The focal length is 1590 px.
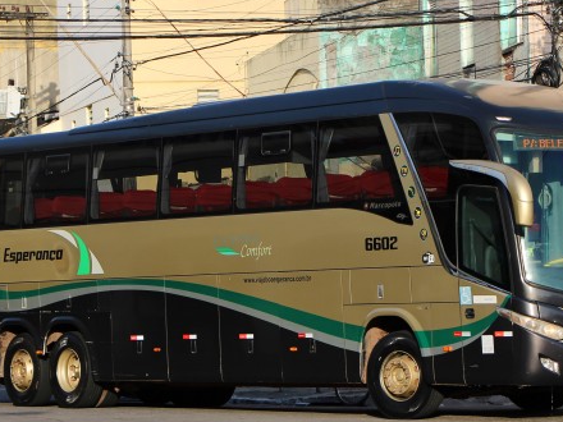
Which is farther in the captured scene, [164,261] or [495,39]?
[495,39]

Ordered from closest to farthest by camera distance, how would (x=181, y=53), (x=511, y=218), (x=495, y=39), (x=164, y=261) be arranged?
(x=511, y=218), (x=164, y=261), (x=495, y=39), (x=181, y=53)

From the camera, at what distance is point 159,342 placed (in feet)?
71.1

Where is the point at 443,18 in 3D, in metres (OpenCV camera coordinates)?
(3.83, -4.56, 37.45)

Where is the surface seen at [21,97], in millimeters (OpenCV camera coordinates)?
(-9465, -4118, 57845)

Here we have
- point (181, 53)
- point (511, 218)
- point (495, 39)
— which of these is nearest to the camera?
point (511, 218)

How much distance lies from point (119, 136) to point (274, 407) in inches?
183

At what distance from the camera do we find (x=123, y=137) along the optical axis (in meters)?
22.2

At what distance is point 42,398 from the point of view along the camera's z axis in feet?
77.2

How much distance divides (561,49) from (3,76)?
40.3 m

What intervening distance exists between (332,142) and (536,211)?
2.92 metres

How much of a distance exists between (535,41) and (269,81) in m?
15.9

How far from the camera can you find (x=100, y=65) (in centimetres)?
5358

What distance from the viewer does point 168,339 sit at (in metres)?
21.5

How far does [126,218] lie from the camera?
21991 millimetres

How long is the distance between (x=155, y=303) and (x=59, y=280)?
2.13m

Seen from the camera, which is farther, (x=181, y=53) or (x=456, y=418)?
(x=181, y=53)

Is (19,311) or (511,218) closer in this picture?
(511,218)

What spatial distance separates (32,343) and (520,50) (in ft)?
41.5

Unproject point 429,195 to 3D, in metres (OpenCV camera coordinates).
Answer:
(1.67, -0.18, 17.89)

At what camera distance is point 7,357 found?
24068mm

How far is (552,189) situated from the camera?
17.5 m

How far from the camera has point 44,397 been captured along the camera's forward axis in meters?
23.6
